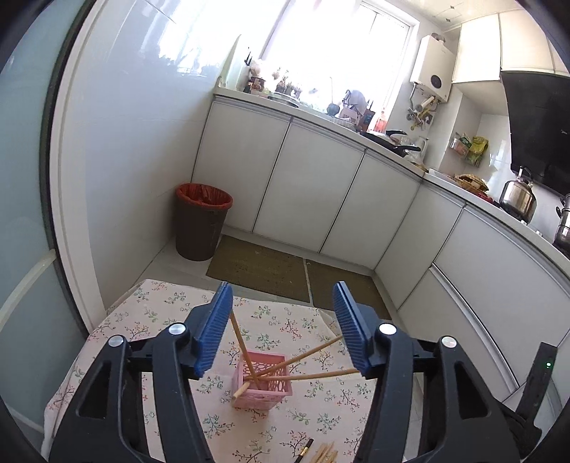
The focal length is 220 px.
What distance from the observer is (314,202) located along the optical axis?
1124 millimetres

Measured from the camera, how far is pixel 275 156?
101.5 cm

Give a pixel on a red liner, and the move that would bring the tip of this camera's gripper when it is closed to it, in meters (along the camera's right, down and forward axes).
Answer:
(202, 193), offset (-0.404, -0.228, 0.877)

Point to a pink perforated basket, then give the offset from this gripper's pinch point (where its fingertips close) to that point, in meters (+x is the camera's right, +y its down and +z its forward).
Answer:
(265,386), offset (-0.031, 0.216, 0.165)

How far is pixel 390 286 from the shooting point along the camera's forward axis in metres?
1.113

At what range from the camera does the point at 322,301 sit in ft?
3.382

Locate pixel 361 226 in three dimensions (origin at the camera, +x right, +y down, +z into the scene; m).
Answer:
(0.427, -0.037, 1.187)

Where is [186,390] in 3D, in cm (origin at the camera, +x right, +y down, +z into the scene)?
(-3.0, 4.7, 4.8)

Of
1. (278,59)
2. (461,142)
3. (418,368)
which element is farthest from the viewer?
(278,59)

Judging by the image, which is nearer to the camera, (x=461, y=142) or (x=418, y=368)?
(x=418, y=368)

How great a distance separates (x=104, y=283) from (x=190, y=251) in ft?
1.564

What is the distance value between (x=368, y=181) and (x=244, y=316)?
0.924 metres

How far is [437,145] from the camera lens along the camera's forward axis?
1272 millimetres

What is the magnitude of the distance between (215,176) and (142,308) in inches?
32.18

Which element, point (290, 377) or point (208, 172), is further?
point (208, 172)

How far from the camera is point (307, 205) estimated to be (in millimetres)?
1131

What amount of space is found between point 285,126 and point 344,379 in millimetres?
1000

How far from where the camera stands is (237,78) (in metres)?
1.007

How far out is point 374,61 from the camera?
1265 mm
